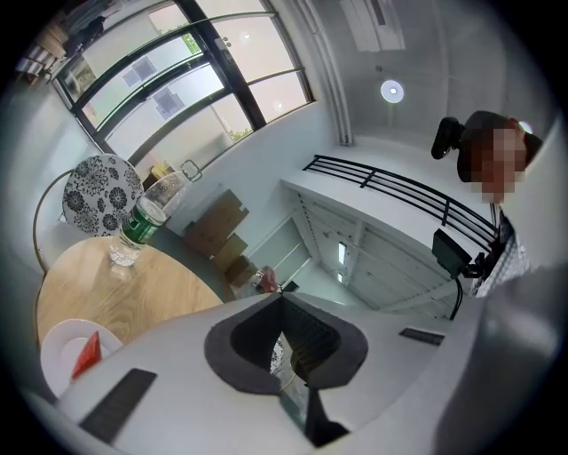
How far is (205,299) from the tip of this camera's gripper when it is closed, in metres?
0.475

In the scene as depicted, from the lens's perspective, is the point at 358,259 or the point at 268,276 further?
the point at 268,276

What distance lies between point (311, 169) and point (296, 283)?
3991 millimetres

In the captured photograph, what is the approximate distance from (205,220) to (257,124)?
6.974ft

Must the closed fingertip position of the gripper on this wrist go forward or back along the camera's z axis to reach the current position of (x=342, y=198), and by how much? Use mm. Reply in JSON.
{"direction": "forward", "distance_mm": 1877}

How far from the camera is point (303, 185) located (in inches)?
96.69

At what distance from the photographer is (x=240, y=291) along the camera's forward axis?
11.024 ft

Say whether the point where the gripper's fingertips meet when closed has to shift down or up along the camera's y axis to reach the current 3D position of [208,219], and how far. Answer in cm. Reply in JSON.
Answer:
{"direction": "up", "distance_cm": 19.7}

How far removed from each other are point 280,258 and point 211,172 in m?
2.952

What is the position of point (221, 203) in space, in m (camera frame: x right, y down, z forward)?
(-1.013, -0.400, 2.135)

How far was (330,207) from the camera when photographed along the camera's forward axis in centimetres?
262.4

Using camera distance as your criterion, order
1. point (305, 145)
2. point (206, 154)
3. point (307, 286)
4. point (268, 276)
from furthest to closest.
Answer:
point (307, 286)
point (268, 276)
point (305, 145)
point (206, 154)

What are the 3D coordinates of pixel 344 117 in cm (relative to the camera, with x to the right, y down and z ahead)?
(157.0, -273.3, 259.7)

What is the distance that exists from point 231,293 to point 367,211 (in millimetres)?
2746

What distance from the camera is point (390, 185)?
1.960 meters

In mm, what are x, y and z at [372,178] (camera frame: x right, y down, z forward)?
(1728, -943, 2188)

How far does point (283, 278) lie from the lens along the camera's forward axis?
458.0cm

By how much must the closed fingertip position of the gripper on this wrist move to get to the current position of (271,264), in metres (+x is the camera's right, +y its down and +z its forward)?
(-0.320, 1.046, 3.806)

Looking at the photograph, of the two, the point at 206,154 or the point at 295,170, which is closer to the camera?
the point at 206,154

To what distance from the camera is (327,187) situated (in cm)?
222.0

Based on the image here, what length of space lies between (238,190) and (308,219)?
2115mm

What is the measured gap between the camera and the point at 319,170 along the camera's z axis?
283.6 cm

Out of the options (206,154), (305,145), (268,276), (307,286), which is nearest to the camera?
(206,154)

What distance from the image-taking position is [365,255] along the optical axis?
281.8 cm

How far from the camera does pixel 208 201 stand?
218.3 cm

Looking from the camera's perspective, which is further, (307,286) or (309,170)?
(307,286)

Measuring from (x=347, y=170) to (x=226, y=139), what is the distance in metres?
2.506
